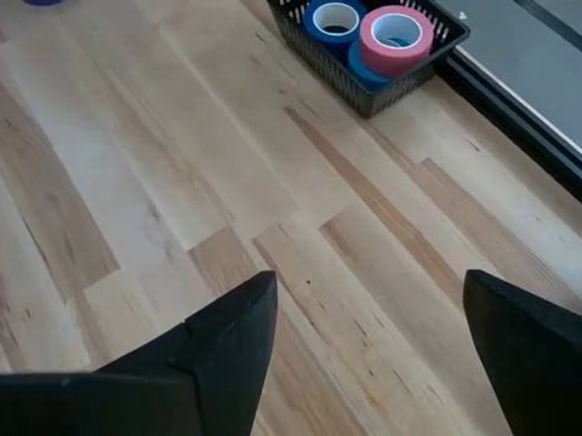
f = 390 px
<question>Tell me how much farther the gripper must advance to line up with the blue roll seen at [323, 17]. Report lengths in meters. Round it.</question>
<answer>Roughly 0.31 meters.</answer>
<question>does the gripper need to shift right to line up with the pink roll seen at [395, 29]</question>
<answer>Yes.</answer>
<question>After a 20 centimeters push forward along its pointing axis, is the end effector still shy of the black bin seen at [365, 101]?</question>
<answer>Yes.</answer>
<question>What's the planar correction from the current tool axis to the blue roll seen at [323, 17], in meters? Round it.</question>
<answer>Move the gripper 0.03 meters left and 0.10 meters up.</answer>
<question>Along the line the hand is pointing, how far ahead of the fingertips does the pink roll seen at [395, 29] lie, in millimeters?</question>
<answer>Around 273 millimeters forward.</answer>
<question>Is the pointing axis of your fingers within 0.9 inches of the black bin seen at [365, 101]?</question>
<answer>No.</answer>
